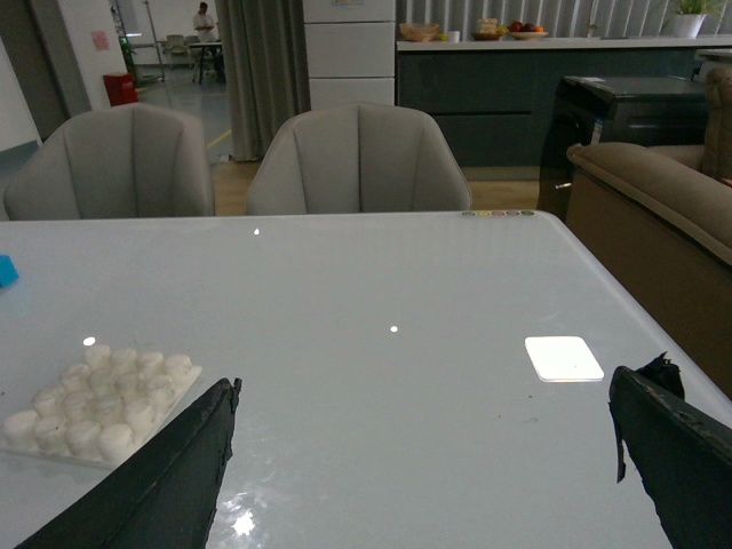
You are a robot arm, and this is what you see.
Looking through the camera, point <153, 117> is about 1.06 m away.
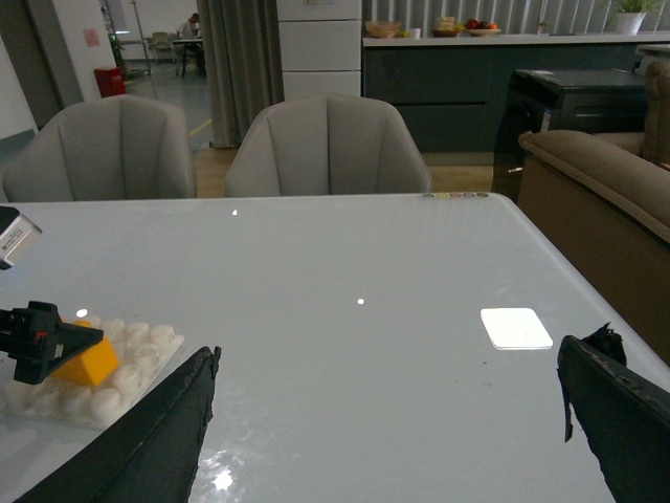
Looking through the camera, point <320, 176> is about 1.04 m away.
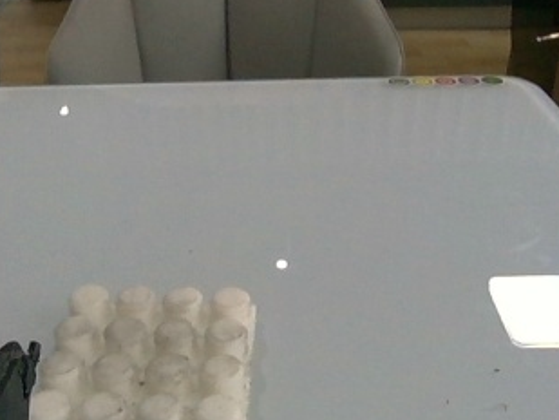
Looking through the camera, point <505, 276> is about 0.56 m away.
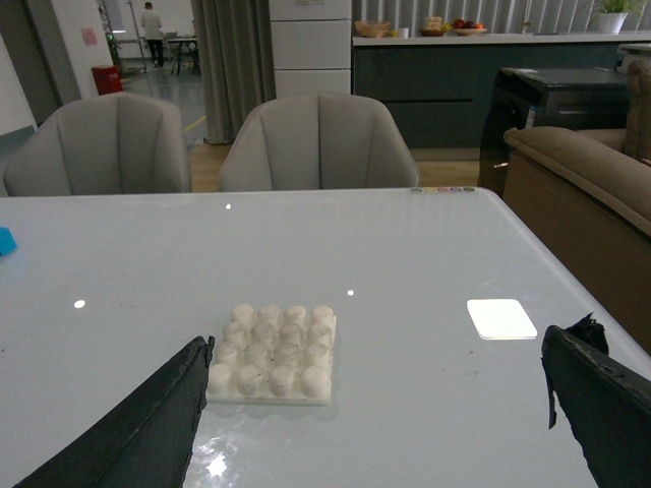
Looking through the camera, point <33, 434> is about 0.37 m away.
